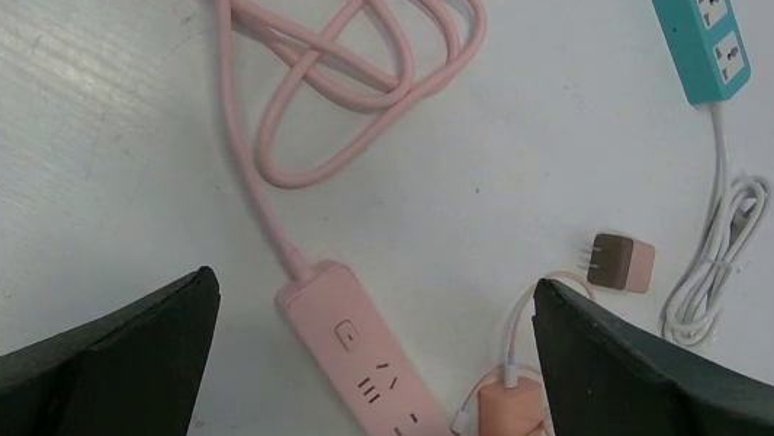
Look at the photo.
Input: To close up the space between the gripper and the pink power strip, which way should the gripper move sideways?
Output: left
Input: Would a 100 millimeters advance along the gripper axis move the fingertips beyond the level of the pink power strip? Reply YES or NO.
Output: YES
